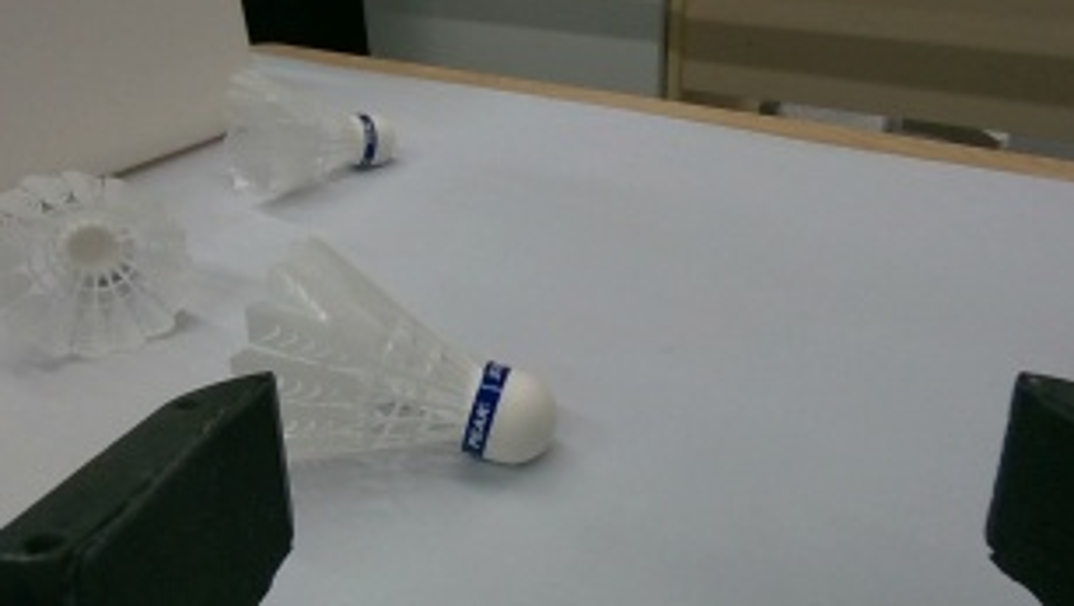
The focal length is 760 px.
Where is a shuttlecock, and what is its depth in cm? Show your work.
Position in the image: (82, 260)
Endpoints: (80, 176), (80, 355)
Size in the image = 355 − 176 = 179 px
Physical size ≈ 6.0 cm
Depth = focal length × physical size / size in the image = 760 × 6.0 / 179 = 25.5 cm
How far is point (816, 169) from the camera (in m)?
0.384
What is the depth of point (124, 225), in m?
0.258
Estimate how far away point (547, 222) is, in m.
0.341
